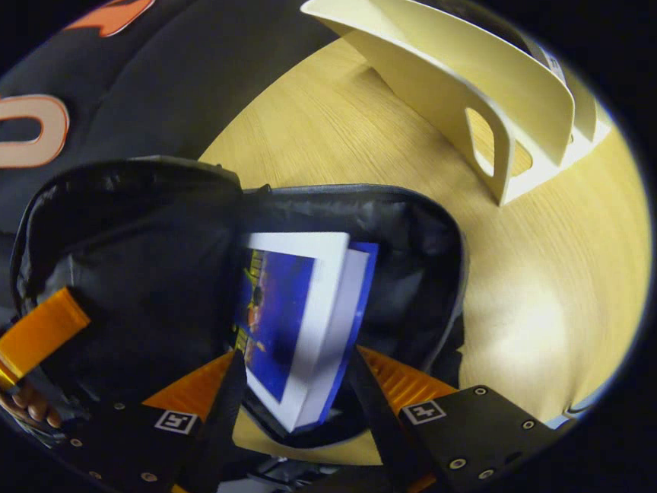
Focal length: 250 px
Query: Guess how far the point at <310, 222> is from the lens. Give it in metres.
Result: About 0.252 metres
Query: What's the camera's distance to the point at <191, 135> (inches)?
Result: About 18.8 inches
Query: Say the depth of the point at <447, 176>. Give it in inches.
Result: About 8.4 inches
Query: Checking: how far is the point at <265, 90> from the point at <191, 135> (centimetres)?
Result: About 22.2 centimetres
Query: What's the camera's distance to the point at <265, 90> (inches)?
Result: About 17.2 inches
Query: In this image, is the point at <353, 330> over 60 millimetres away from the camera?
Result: Yes
